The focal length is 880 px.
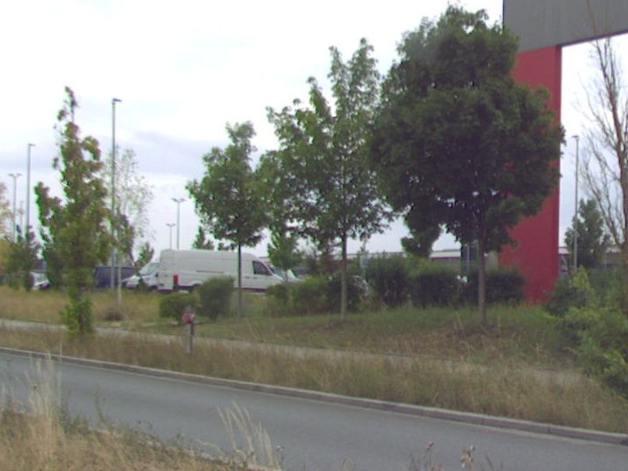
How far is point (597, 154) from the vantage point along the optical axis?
37.5 ft

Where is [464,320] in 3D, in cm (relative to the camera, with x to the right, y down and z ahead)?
(416, 227, 2413)

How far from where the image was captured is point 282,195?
87.2 feet

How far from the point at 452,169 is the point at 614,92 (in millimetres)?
8645

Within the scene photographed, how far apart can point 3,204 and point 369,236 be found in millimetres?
27082

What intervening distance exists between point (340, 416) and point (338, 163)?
16.1 meters

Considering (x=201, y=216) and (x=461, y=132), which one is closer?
(x=461, y=132)

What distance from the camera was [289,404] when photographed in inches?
519

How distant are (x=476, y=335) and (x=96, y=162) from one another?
10.0 m

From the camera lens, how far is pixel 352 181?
84.8ft

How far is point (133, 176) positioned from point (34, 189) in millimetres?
14621

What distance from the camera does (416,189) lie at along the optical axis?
21.4m

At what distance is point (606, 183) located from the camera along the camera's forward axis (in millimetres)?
11103

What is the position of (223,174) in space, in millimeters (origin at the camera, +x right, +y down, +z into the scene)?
(-2700, -1835, 29050)

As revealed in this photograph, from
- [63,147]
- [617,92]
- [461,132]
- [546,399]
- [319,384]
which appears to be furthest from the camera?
[63,147]

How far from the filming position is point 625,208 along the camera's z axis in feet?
37.1

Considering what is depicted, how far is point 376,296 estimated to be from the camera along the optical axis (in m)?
32.9

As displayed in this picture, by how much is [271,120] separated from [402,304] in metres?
9.18

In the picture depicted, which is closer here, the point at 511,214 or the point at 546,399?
the point at 546,399

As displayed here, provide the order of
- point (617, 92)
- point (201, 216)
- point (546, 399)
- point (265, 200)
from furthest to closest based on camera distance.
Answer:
point (201, 216) > point (265, 200) > point (617, 92) > point (546, 399)

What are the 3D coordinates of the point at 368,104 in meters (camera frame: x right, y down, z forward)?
(1.61, -3.66, 25.68)

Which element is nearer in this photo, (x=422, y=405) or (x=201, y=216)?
(x=422, y=405)

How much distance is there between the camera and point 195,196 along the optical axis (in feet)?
97.5
